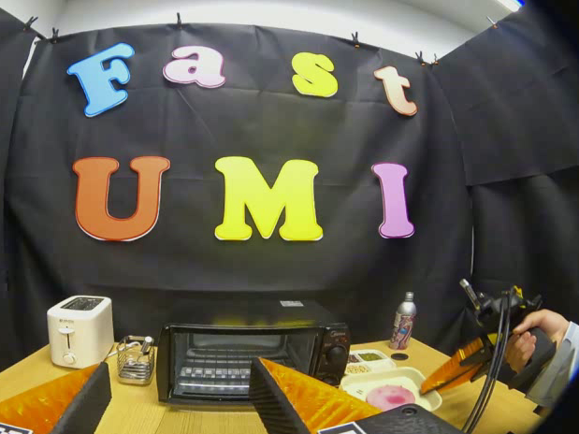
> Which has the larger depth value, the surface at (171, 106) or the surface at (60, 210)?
surface at (171, 106)
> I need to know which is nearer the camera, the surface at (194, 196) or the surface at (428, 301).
surface at (194, 196)
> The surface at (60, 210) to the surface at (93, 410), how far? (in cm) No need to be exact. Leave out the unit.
92
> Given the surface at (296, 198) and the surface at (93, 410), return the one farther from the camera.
surface at (296, 198)
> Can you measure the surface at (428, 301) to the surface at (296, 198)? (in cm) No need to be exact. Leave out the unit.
71
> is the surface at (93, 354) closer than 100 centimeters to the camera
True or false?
True
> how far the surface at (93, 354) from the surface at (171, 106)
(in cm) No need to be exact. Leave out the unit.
90
